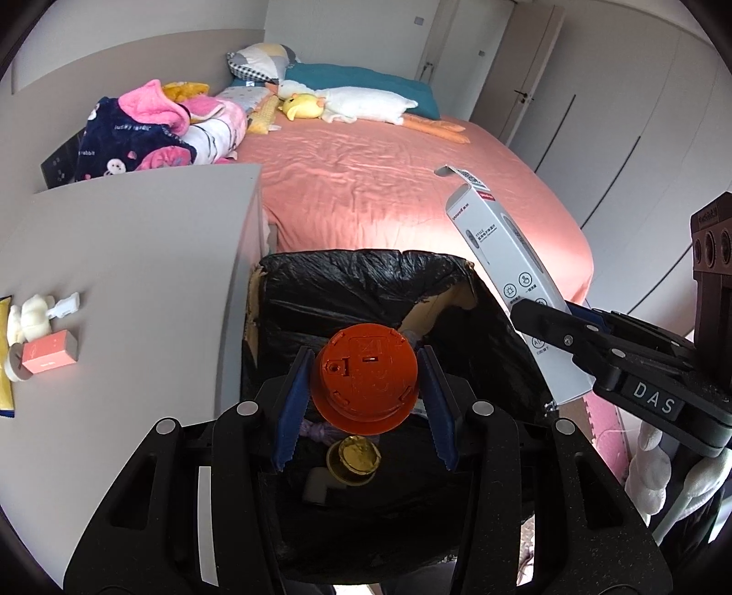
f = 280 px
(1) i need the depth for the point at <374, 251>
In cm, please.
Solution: Measured from the camera, the point at <374, 251> is 40.0 cm away.
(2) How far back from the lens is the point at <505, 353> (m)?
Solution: The range from the camera to the point at <505, 353> is 0.343 m.
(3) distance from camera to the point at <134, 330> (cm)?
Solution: The point at <134, 330> is at a depth of 15.7 cm.
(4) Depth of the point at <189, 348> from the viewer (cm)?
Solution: The camera sees the point at <189, 348> at a depth of 16.4 cm.
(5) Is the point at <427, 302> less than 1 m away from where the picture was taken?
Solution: Yes
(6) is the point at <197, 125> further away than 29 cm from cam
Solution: Yes
